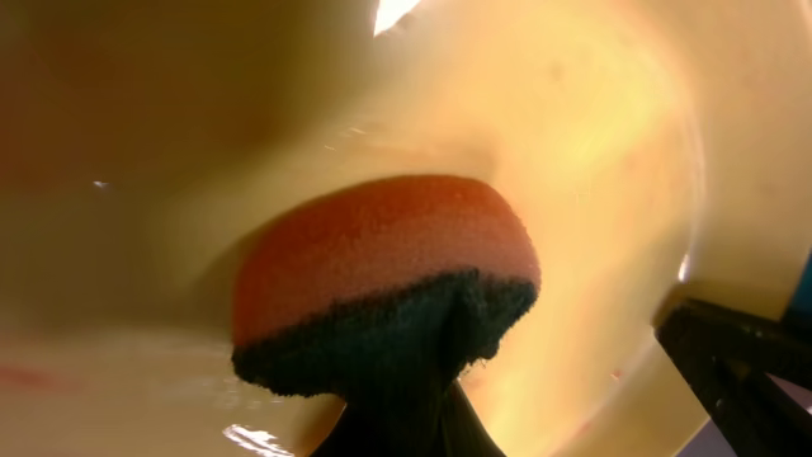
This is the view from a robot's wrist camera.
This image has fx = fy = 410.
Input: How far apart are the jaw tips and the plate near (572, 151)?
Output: 0.062 m
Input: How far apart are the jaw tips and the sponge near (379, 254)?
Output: 0.036 m
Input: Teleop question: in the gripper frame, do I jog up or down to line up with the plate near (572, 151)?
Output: up
